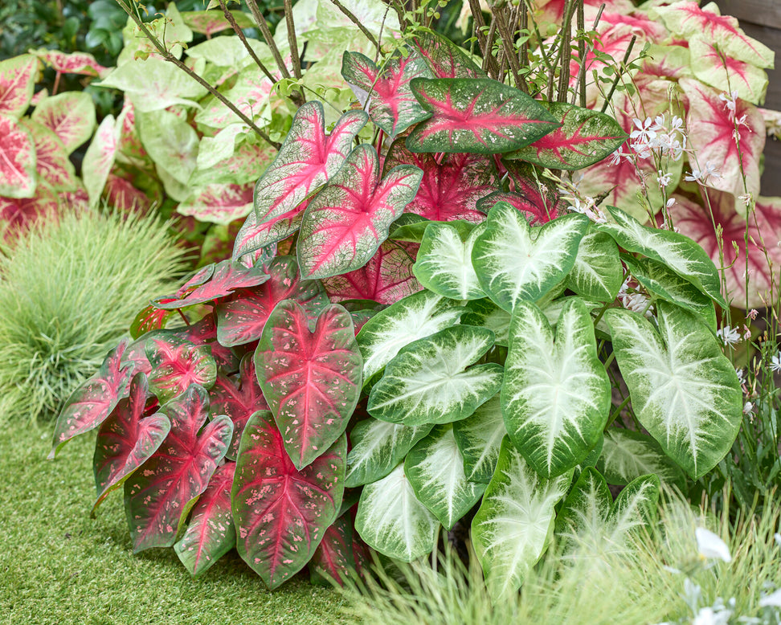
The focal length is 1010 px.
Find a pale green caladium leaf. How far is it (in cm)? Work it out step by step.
Pixel: (554, 387)
Edge pixels: (558, 474), (564, 305)
Span in the image = sqrt((564 - 558)**2 + (474 - 305)**2) = 169 px
True span ~ 18.4 cm
Distance from the camera = focal length * true span / span in the image = 1010 * 18.4 / 169 = 110.0 cm
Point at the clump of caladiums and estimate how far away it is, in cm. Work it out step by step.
Pixel: (415, 346)
Edge pixels: (59, 443), (705, 255)
Span in the image = sqrt((705 - 59)**2 + (443 - 255)**2) = 673 px
True span ~ 82.7 cm
Distance from the camera = focal length * true span / span in the image = 1010 * 82.7 / 673 = 124.1 cm
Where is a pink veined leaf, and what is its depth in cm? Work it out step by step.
Pixel: (282, 500)
Edge pixels: (271, 414), (276, 587)
Span in the image = sqrt((276 - 271)**2 + (587 - 414)**2) = 173 px
True span ~ 21.2 cm
Distance from the camera = focal length * true span / span in the image = 1010 * 21.2 / 173 = 123.8 cm
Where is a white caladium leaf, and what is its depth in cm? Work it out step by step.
Pixel: (678, 385)
Edge pixels: (628, 311), (718, 460)
Span in the image = sqrt((718 - 628)**2 + (460 - 311)**2) = 174 px
True span ~ 19.9 cm
Distance from the camera = focal length * true span / span in the image = 1010 * 19.9 / 174 = 115.5 cm
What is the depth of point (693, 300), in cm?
120.6
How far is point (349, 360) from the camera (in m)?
1.237
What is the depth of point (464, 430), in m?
1.201
